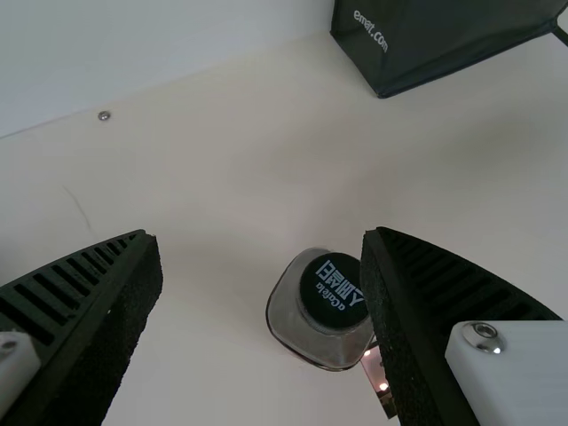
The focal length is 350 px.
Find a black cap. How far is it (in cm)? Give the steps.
Location: (330, 288)
Endpoints: (325, 253), (337, 329)
Size in pixels = √((337 - 325)² + (329 - 253)²) = 77 px
Physical size ≈ 3.7 cm
Distance from the camera = focal length · physical size / size in pixels = 350 · 3.7 / 77 = 16.8 cm
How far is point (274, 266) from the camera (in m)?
0.34
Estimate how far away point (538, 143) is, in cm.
40.4
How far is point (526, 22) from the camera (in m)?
0.43
